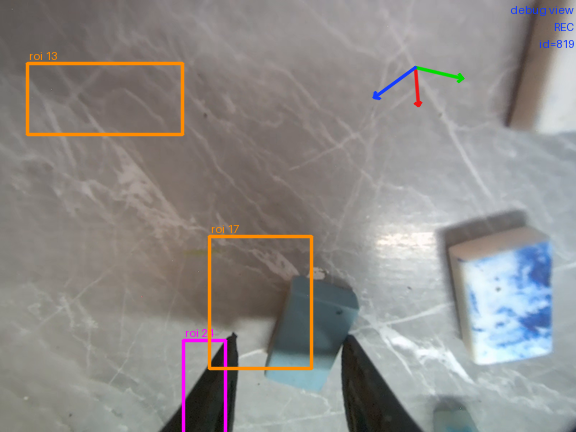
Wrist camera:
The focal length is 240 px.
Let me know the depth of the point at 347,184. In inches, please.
3.0
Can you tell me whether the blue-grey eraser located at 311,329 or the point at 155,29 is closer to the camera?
point at 155,29
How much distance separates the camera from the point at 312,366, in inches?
3.8
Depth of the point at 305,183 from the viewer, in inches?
3.1
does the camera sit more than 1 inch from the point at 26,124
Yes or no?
yes
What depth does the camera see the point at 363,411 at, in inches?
2.8
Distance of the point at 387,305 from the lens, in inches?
3.7
